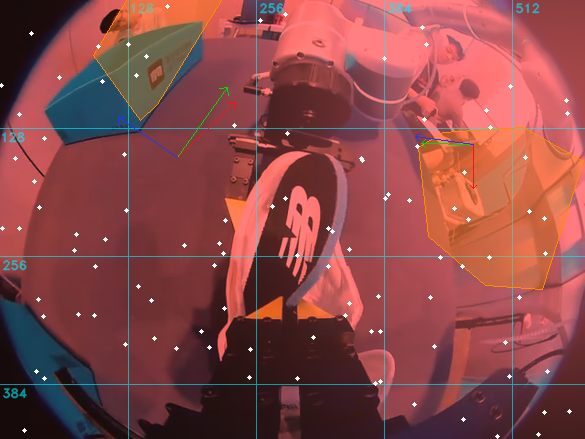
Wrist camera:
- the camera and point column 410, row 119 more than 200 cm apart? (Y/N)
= N
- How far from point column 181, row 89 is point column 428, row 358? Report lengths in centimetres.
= 73.9
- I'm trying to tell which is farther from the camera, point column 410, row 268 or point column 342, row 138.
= point column 342, row 138
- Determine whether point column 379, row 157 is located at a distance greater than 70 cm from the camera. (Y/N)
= N
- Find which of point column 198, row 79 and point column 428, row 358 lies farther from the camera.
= point column 198, row 79
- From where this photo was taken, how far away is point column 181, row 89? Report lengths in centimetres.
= 30.4
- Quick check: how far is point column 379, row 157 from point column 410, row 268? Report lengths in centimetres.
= 22.3
